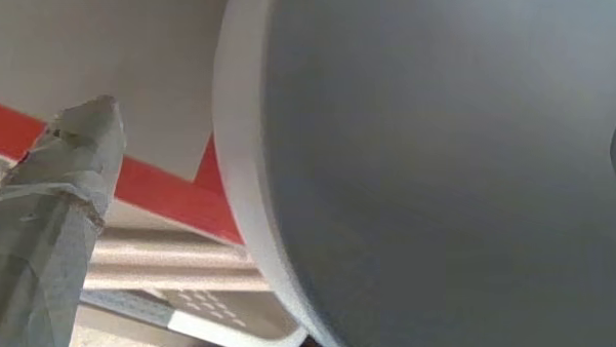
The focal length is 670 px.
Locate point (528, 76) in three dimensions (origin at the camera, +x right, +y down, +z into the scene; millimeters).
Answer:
(52, -23, 155)

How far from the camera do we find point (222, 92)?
0.338 feet

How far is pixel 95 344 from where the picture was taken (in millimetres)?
627

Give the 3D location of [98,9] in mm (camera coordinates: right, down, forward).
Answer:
(-43, -34, 137)

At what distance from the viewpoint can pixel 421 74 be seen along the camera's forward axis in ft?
0.50

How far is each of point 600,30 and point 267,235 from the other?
9.7 cm

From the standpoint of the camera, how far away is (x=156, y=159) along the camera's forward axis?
5.69 inches

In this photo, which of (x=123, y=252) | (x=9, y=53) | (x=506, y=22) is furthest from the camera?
(x=123, y=252)

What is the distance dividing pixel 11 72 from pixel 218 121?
0.05 meters

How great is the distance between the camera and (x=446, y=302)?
136mm

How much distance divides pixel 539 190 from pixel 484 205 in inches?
0.50

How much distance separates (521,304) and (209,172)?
0.07 m

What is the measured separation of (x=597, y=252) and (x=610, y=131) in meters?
0.03

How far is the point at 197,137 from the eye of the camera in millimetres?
148

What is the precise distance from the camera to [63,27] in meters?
0.13

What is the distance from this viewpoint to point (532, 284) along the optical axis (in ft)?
0.46

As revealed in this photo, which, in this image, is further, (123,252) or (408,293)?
(123,252)

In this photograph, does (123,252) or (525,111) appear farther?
(123,252)

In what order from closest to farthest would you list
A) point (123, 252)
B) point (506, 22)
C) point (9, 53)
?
point (9, 53) → point (506, 22) → point (123, 252)

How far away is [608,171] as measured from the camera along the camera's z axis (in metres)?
0.15

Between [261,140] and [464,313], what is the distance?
2.68 inches

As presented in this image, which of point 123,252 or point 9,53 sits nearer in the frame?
point 9,53

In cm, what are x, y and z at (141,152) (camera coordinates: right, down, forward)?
(-3.6, -0.5, 14.3)
